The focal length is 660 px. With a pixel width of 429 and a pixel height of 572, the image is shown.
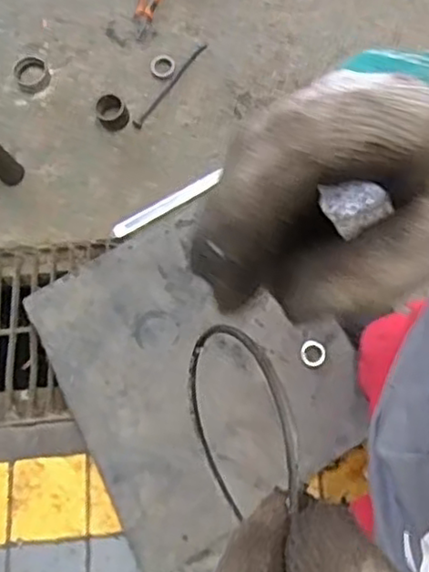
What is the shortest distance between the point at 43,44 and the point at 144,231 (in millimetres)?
537

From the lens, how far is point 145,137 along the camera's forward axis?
153.2 centimetres

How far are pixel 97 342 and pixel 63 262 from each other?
0.664ft

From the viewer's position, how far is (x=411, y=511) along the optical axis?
476 millimetres

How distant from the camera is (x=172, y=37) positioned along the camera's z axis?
5.084 feet

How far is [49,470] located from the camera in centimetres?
139.7

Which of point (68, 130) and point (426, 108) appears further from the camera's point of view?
point (68, 130)

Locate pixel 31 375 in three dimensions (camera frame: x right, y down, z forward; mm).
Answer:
(-395, 184, 1515)

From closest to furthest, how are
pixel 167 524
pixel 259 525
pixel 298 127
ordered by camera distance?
pixel 298 127 → pixel 259 525 → pixel 167 524

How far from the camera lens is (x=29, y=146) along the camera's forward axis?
1549 mm

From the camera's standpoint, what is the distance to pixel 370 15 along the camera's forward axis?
1486mm

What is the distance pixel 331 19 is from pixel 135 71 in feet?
1.619

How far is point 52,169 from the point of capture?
5.077ft

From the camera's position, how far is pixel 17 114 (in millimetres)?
1554

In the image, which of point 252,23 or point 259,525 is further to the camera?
point 252,23

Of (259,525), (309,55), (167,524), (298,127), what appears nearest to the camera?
(298,127)

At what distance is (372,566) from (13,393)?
1.387m

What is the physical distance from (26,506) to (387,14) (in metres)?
1.324

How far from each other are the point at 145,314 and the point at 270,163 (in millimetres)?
1316

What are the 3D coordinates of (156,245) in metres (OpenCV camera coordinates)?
(-0.129, -0.097, 1.492)

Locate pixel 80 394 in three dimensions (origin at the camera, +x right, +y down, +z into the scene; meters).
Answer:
(-0.274, 0.215, 1.441)

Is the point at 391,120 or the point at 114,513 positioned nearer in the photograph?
the point at 391,120

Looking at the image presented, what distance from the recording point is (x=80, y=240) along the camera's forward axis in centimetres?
152.4
